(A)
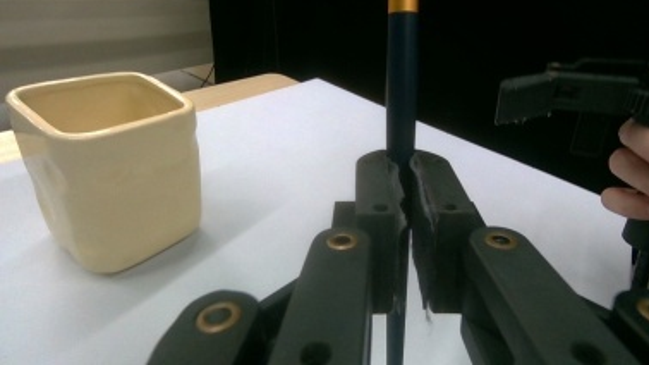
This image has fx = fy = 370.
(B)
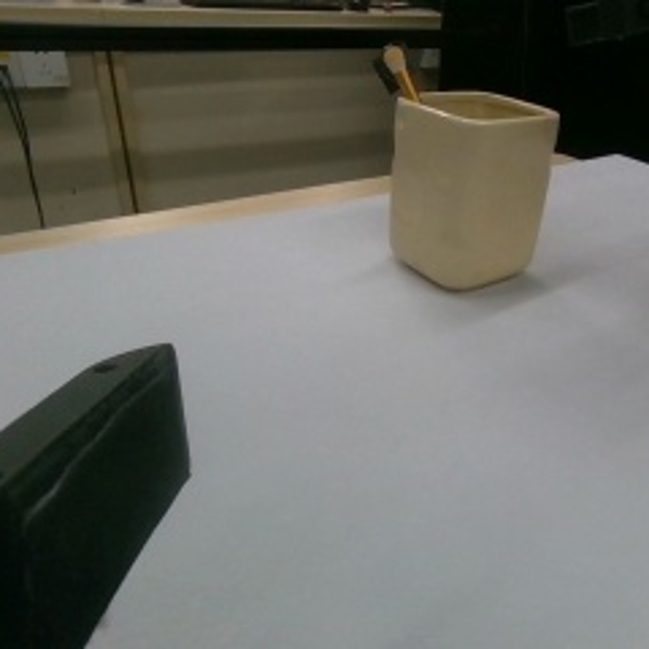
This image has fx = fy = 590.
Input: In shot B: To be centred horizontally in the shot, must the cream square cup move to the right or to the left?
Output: left
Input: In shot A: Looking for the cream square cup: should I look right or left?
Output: left
